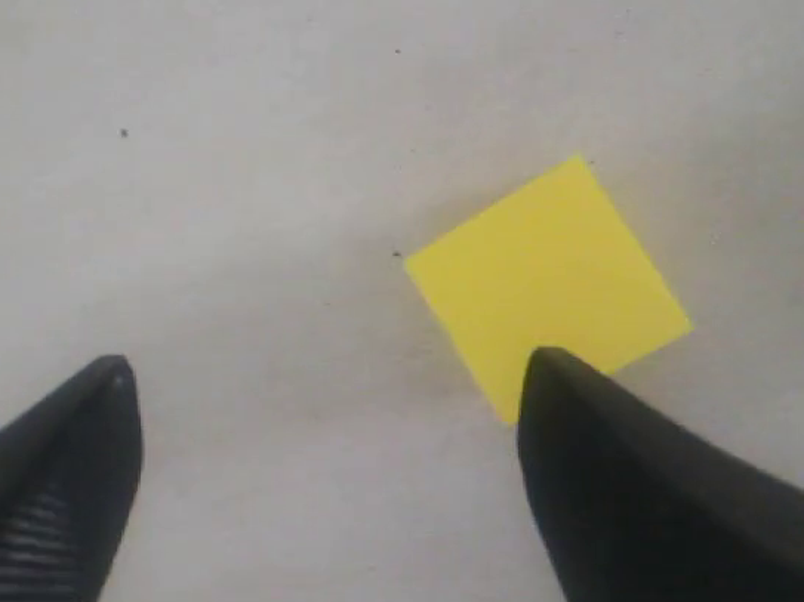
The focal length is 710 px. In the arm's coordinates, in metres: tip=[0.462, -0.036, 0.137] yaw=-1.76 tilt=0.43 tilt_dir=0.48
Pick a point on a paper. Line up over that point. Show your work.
Paper: at (545, 269)
Spot straight below the gripper: (425, 336)
Gap right in the image: about 0.042 m
Gap up in the image: about 0.029 m
Image right, in the arm's axes = (cos(yaw), sin(yaw)) = (cos(-1.76), sin(-1.76)) = (-0.188, -0.982)
Image up, in the arm's axes = (-sin(yaw), cos(yaw)) = (0.982, -0.188)
Move = gap right * image right + gap up * image up = 0.042 * (-0.188, -0.982) + 0.029 * (0.982, -0.188) = (0.021, -0.047) m
Goal = tip + move = (0.462, -0.036) + (0.021, -0.047) = (0.483, -0.083) m
Length of the move = sqrt(0.021^2 + (-0.047)^2) = 0.051 m
Already lined up (within 0.02 m)? 0.051 >= 0.02, so no
